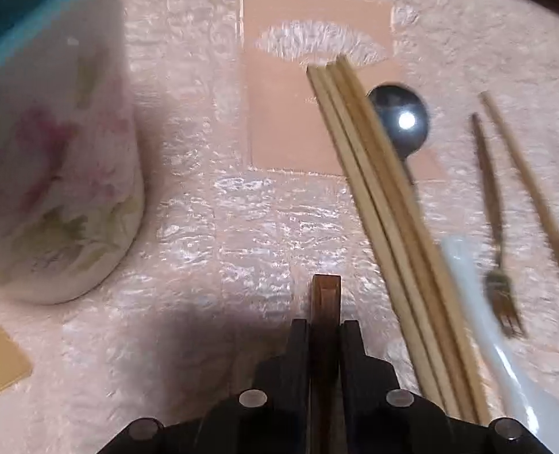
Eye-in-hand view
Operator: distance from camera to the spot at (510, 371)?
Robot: Around 124 mm.
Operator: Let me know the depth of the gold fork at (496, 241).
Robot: Around 156 mm.
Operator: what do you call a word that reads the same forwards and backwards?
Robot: a palindrome
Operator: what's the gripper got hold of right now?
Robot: a dark brown stick
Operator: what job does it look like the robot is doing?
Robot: picking up or moving a stick, maybe sorting utensils
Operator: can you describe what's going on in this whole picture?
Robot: a black gripper is at the bottom of the view, over a pale, shiny textured tablecloth. there's a floral container on the left, and light wooden sticks, a spoon, a fork and a smooth whitish item toward the right. a couple of flat tan pieces are also lying on the cloth.
